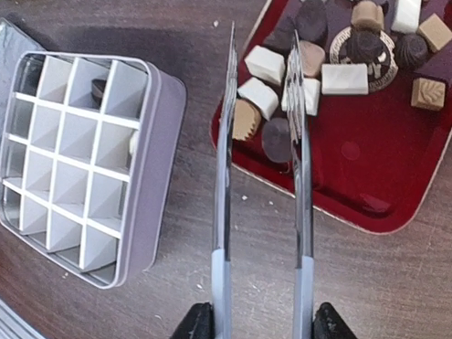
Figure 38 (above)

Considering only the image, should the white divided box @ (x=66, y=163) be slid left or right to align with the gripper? Right
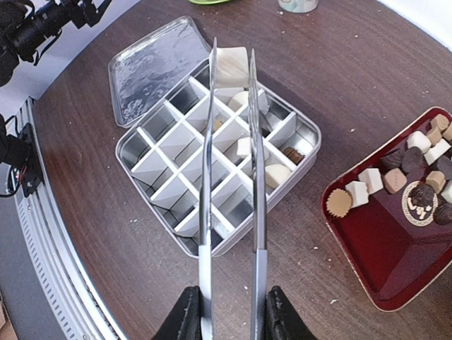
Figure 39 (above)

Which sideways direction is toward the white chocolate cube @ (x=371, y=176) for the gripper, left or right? Right
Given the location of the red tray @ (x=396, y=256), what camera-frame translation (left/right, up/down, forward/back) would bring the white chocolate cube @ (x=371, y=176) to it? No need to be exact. Right 4 cm, down 9 cm, back 1 cm
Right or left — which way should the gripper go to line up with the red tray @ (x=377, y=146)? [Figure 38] Right
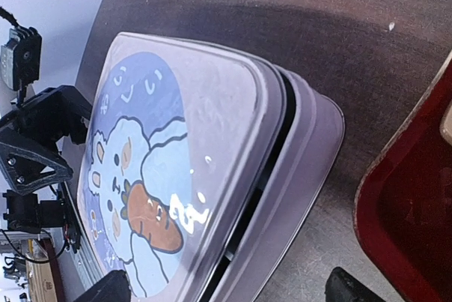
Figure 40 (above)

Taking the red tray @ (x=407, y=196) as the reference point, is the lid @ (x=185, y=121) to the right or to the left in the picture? Left
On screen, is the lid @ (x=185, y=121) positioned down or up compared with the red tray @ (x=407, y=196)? Up
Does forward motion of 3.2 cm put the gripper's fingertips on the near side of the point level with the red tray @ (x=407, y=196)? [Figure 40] No
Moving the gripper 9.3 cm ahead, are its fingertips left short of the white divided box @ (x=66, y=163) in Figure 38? Yes
